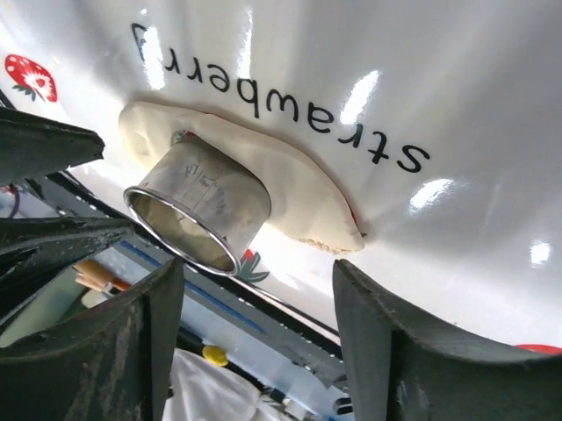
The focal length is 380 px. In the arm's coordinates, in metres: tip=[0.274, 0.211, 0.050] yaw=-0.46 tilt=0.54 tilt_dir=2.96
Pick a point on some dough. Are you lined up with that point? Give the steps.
Dough: pixel (311, 214)
Going straight down, the gripper lands at: (295, 209)
Gap right in the picture ~ 0.007 m
Gap up in the picture ~ 0.004 m
Picture right, in the arm's axes = (cos(yaw), sin(yaw)) = (cos(-0.46), sin(-0.46)) = (0.896, -0.444)
Picture up, in the arm's axes = (-sin(yaw), cos(yaw)) = (0.444, 0.896)
Move = gap right * picture right + gap up * picture up = 0.007 * (0.896, -0.444) + 0.004 * (0.444, 0.896) = (0.008, 0.000) m
Goal = tip + move = (0.274, 0.211) + (0.008, 0.000) = (0.282, 0.211) m
Distance to move = sqrt(0.008**2 + 0.000**2) = 0.008 m
Lined up (within 0.02 m)? 0.008 < 0.02, so yes
